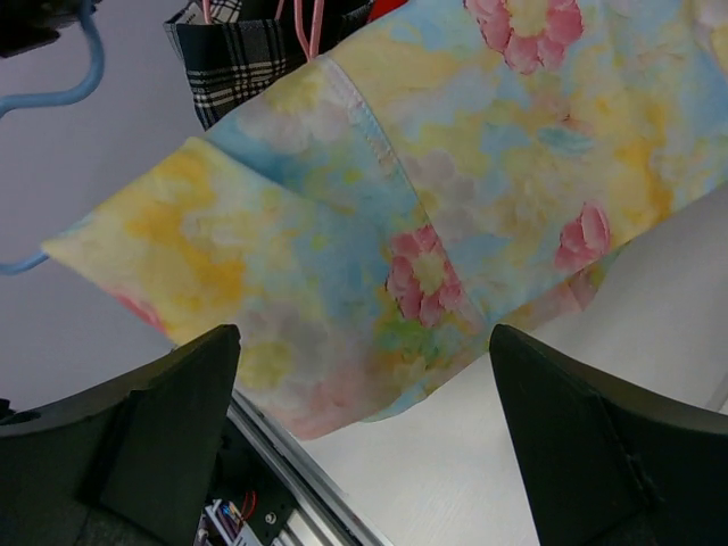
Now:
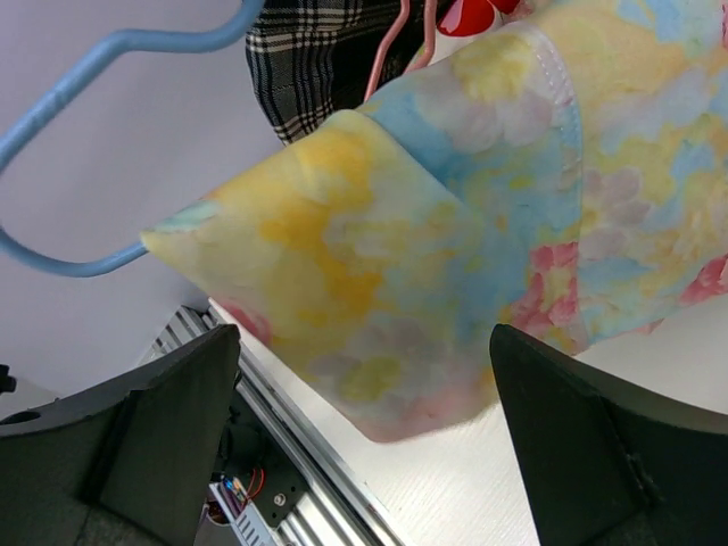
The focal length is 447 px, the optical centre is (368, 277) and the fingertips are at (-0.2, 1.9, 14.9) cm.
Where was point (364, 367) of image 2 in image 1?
[254, 353]
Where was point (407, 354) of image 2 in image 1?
[290, 338]
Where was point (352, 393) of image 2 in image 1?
[249, 378]
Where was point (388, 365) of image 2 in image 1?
[277, 351]
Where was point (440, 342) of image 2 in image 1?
[317, 323]
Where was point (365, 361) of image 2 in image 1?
[253, 346]
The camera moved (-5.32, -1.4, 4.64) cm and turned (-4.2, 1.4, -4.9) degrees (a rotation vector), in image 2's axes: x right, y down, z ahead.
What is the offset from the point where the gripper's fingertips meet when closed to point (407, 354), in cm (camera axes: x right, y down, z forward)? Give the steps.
Same point in image 1: (290, 338)
Lens distortion: small
With the camera's turn undone = (290, 338) rotated by (4.2, -1.4, 4.9) degrees = (276, 298)
Shift in x = 276 - 407 = -131 px
Pixels from centre = 276 - 368 = -92 px
Depth = (focal length * move right - pixels from centre * move ahead) / shift = (447 * (-5.32) - (-92) * 4.64) / (-131) = (-2378.04 - (-426.88)) / (-131) = -1951.16 / (-131) = 14.9 cm
Right of the camera = (x - centre x) * depth / focal length = (407 - 368) * 14.9 / 447 = 1.3 cm
Down from the camera = (y - centre y) * depth / focal length = (354 - 277) * 14.9 / 447 = 2.6 cm
From the fingertips = (right, down, depth) - fingertips = (1.3, 2.6, 14.9) - (-0.2, 1.9, 14.9) = (1.5, 0.7, 0.0) cm
Between the fingers? yes
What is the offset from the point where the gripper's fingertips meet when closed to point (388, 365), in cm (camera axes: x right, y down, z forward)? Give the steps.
Same point in image 1: (277, 351)
Lens distortion: small
With the camera's turn undone = (277, 351) rotated by (4.2, -1.4, 4.9) degrees = (262, 310)
Shift in x = 262 - 388 = -126 px
Pixels from centre = 262 - 368 = -106 px
Depth = (focal length * move right - pixels from centre * move ahead) / shift = (447 * (-5.32) - (-106) * 4.64) / (-126) = (-2378.04 - (-491.84)) / (-126) = -1886.2 / (-126) = 15.0 cm
Right of the camera = (x - centre x) * depth / focal length = (388 - 368) * 15.0 / 447 = 0.7 cm
Down from the camera = (y - centre y) * depth / focal length = (365 - 277) * 15.0 / 447 = 3.0 cm
From the fingertips = (right, down, depth) - fingertips = (0.7, 3.0, 15.0) - (-0.2, 1.9, 14.9) = (0.9, 1.1, 0.1) cm
Between the fingers? yes
